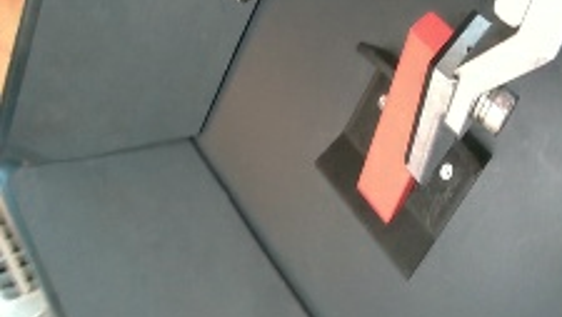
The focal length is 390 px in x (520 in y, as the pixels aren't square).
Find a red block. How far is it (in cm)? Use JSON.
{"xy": [385, 183], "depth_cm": 33.8}
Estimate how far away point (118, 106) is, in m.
0.480
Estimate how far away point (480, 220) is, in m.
0.347
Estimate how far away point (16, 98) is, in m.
0.466
